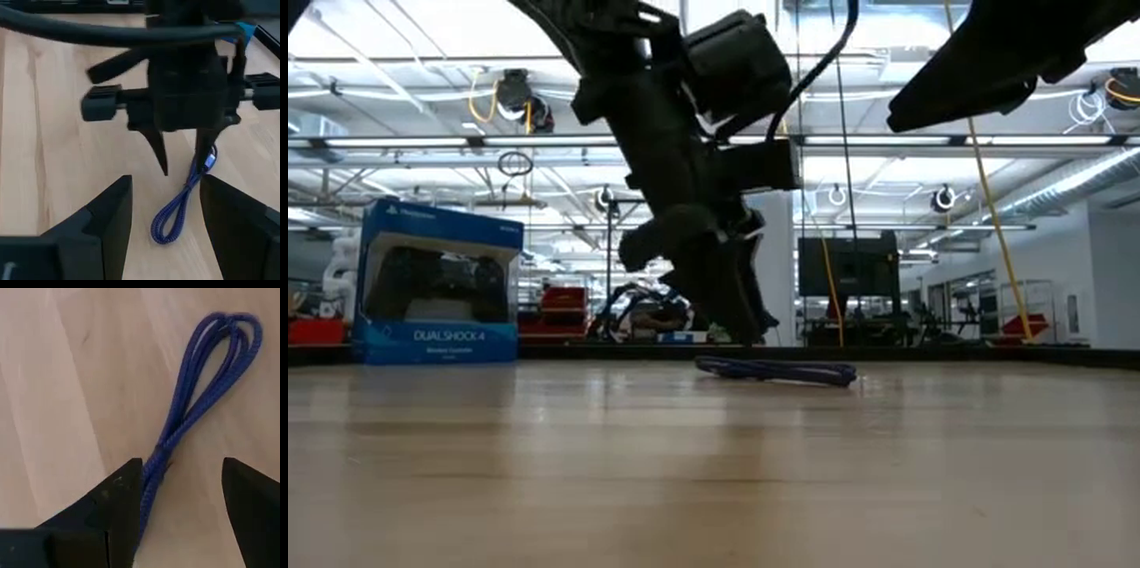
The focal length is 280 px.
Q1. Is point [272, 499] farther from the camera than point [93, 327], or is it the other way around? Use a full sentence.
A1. In terms of distance to the camera, between point [272, 499] and point [93, 327] the larger belongs to point [93, 327].

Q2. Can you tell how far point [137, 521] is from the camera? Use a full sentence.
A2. The range from the camera to point [137, 521] is 92 mm.

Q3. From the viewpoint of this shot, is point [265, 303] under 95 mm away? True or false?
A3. False

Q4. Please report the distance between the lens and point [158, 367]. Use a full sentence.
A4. Point [158, 367] sits 142 mm from the camera.

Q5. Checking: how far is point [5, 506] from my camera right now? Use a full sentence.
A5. Along the camera's viewing axis, point [5, 506] is 166 mm out.

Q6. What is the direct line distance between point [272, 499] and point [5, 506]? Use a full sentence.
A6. Measured in 3D, the distance from point [272, 499] to point [5, 506] is 149 mm.

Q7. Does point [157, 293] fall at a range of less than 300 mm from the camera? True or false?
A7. True

